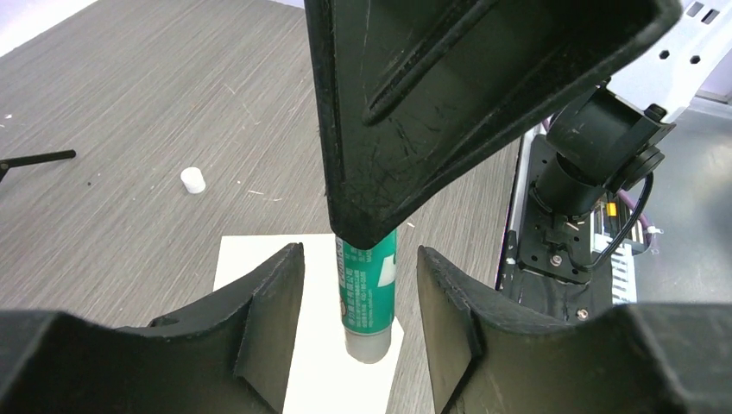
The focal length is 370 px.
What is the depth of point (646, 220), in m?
0.41
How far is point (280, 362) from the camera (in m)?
0.11
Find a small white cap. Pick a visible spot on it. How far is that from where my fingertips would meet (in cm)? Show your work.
Where the fingertips would meet: at (359, 254), depth ≈ 14.9 cm
Small white cap: at (367, 347), depth ≈ 12.2 cm
Ahead = object depth - fingertip depth = 12.2 - 14.9 = -2.7 cm
Right of the fingertips ≈ 0.3 cm
Down from the fingertips ≈ 2.7 cm
Distance = sqrt(ahead^2 + right^2 + down^2) = sqrt((-2.7)^2 + 0.3^2 + 2.7^2) = 3.8 cm
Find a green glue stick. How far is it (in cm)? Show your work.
Pixel: (367, 266)
Edge pixels: (340, 299), (394, 295)
Apparent span = sqrt((394 - 340)^2 + (299 - 295)^2) = 54 px
True span ≈ 1.7 cm
Distance = focal length * true span / apparent span = 370 * 1.7 / 54 = 11.6 cm
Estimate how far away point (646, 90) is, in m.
0.28
